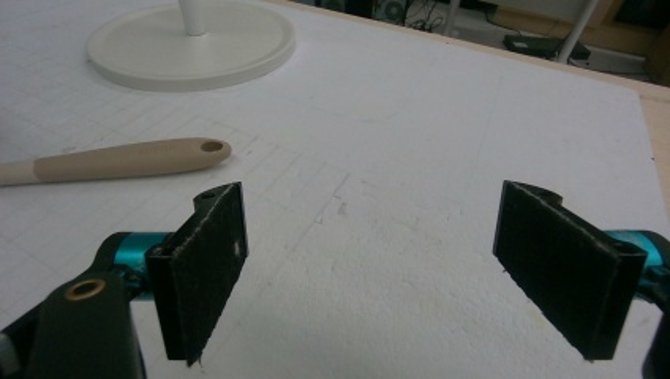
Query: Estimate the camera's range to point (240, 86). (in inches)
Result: 12.2 inches.
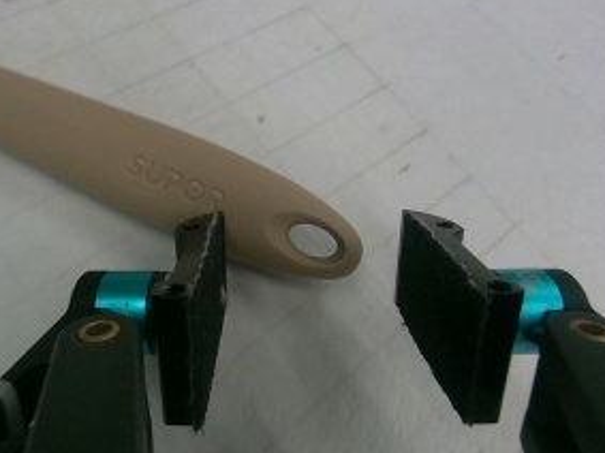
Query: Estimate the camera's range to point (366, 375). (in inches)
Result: 4.4 inches.
